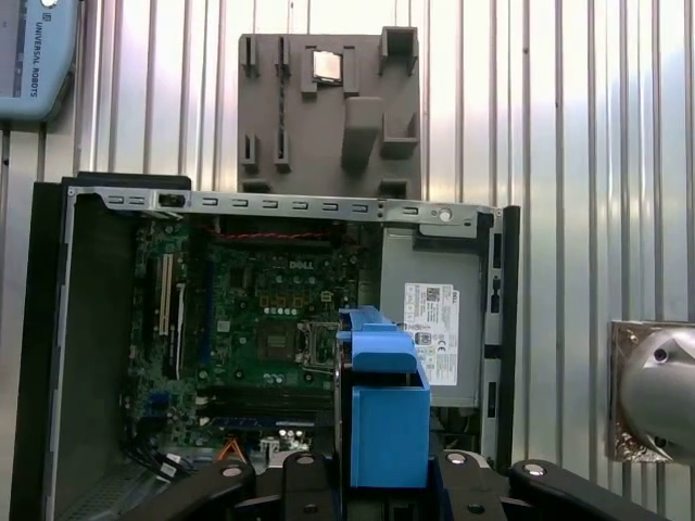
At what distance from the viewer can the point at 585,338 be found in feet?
1.631

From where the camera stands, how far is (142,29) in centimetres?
49.6

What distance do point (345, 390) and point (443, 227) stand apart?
8.84 inches

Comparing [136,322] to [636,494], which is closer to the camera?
[136,322]

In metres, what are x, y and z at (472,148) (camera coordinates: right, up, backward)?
(0.150, 0.137, -0.503)

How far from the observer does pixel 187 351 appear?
0.402m

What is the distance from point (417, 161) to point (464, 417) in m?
0.279

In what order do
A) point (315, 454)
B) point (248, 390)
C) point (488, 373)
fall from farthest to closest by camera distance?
point (248, 390) > point (488, 373) > point (315, 454)

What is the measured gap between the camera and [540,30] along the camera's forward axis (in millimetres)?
512

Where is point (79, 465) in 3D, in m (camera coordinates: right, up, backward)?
(-0.222, -0.167, -0.357)

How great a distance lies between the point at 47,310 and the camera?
0.308m

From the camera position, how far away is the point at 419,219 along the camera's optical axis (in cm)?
32.2

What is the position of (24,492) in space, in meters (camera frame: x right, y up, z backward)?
(-0.226, -0.160, -0.301)

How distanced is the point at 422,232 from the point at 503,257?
6.4cm

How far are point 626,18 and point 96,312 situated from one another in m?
0.669

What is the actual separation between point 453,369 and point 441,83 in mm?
344

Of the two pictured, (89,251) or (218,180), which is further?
(218,180)

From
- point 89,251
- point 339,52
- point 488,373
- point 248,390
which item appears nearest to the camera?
point 488,373

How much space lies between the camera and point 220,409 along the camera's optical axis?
1.482 feet

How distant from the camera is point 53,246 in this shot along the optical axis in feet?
1.017

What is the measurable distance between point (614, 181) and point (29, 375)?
0.607m

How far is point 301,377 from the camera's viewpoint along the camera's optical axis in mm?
466

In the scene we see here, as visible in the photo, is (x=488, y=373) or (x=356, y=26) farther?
(x=356, y=26)
